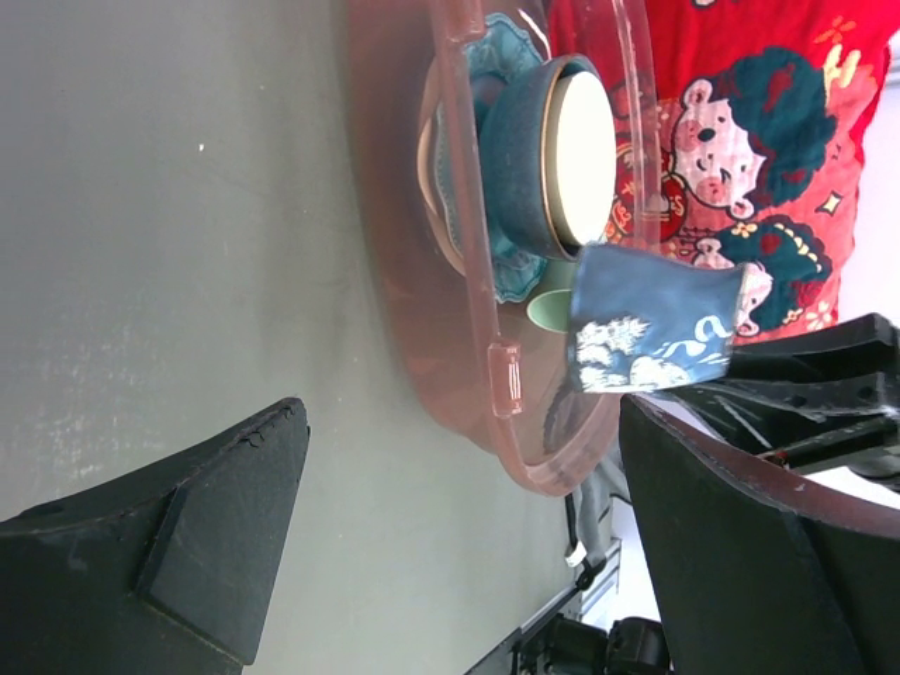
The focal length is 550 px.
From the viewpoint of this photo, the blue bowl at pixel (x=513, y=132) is 341 mm away.
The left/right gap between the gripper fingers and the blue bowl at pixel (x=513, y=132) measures 32 mm right.
